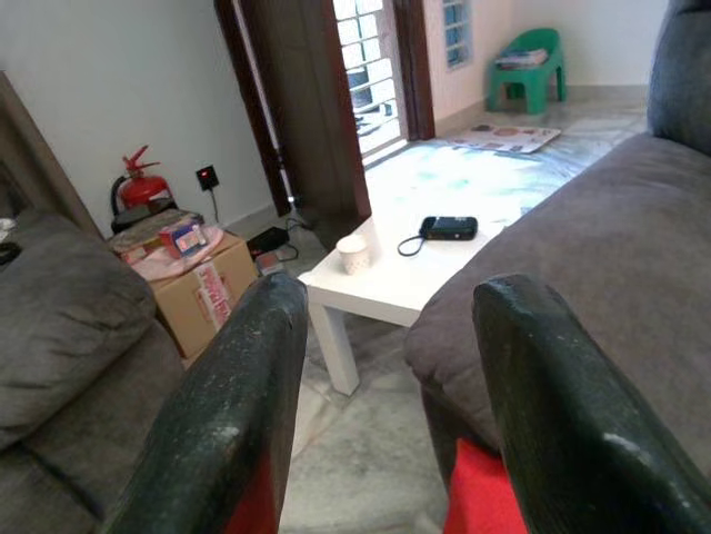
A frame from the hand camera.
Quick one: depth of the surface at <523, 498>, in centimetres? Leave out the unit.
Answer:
7.9
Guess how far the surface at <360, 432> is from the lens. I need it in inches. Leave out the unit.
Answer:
39.2
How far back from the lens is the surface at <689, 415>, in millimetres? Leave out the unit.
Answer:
373
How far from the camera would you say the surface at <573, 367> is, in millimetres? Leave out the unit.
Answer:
64
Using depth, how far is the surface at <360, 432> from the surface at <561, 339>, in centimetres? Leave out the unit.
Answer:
99.3
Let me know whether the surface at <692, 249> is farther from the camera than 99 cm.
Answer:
No
